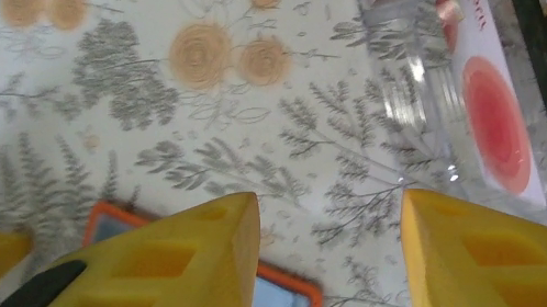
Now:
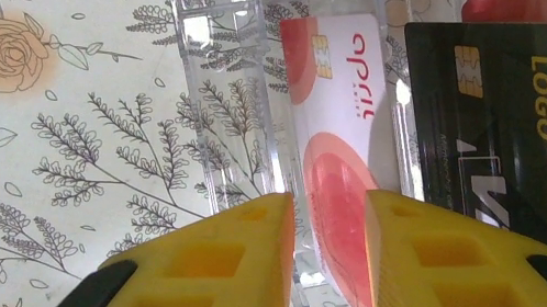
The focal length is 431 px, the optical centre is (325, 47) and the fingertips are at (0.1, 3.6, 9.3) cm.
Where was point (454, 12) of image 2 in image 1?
out of view
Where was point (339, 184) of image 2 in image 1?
[484, 92]
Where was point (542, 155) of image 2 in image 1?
out of view
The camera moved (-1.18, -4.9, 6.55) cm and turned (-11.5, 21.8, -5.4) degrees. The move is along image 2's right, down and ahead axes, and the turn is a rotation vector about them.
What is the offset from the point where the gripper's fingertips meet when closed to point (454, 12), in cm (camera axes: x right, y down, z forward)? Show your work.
In image 1: out of view, so can't triangulate
Depth by eye ~ 9.9 cm
Right of the camera = (x - centre x) * depth / focal length = (454 - 325) * 9.9 / 431 = 3.0 cm
Down from the camera = (y - centre y) * depth / focal length = (12 - 47) * 9.9 / 431 = -0.8 cm
From the fingertips = (right, down, depth) - fingertips = (3.0, -0.8, 9.9) - (0.1, 3.6, 9.3) = (2.9, -4.4, 0.6) cm
If I closed now, would that point be between the fingertips? no
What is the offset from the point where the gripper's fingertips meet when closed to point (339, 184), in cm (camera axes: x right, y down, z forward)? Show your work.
In image 1: (484, 92)
Lens distortion: small
Without the rotation = (484, 92) rotated by (11.5, -21.8, 5.4) degrees = (312, 11)
Shift in y = 11 - 184 = -173 px
Pixels from centre = 11 - 47 = -36 px
Depth = (focal length * move down - pixels from centre * move ahead) / shift = (431 * (-4.9) - (-36) * 6.55) / (-173) = (-2111.9 - (-235.8)) / (-173) = -1876.1 / (-173) = 10.8 cm
Right of the camera = (x - centre x) * depth / focal length = (339 - 325) * 10.8 / 431 = 0.4 cm
Down from the camera = (y - centre y) * depth / focal length = (184 - 47) * 10.8 / 431 = 3.4 cm
From the fingertips = (right, down, depth) - fingertips = (0.4, 3.4, 10.8) - (0.1, 3.6, 9.3) = (0.3, -0.2, 1.5) cm
If I closed now, would that point be between the fingertips? maybe
